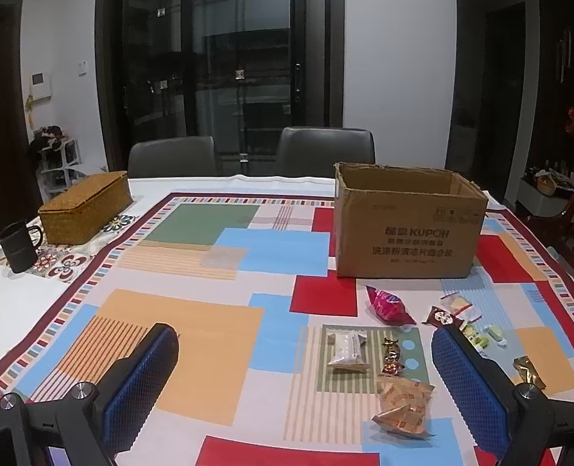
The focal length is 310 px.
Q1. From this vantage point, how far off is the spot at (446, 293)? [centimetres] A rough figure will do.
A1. 44

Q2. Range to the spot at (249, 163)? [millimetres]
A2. 1872

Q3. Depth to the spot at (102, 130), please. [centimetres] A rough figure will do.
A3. 176

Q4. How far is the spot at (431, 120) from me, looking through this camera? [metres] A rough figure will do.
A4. 1.44

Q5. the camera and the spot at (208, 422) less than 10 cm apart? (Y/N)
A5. N

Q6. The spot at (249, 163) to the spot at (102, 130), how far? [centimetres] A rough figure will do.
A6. 109

